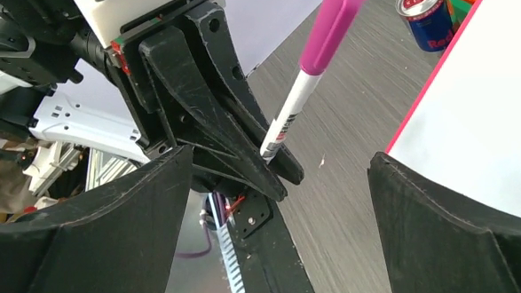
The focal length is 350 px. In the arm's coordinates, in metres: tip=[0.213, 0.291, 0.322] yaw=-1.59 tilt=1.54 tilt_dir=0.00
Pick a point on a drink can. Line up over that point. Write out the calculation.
Drink can: at (422, 8)
Spot straight below the gripper: (469, 283)
Gap right in the image: about 0.063 m (as if seen from straight overhead; perspective puts the point's pixel left of the landing spot)
Gap up in the image: about 0.239 m
Image right, in the arm's axes = (cos(yaw), sin(yaw)) = (cos(-1.59), sin(-1.59)) = (-0.019, -1.000)
Image up, in the arm's axes = (-sin(yaw), cos(yaw)) = (1.000, -0.019)
Move = gap right * image right + gap up * image up = 0.063 * (-0.019, -1.000) + 0.239 * (1.000, -0.019) = (0.238, -0.068) m
New position = tip + move = (0.213, 0.291) + (0.238, -0.068) = (0.451, 0.223) m
Distance to move = sqrt(0.238^2 + (-0.068)^2) = 0.248 m
Lined up before moving (within 0.02 m)? 0.248 >= 0.02, so no
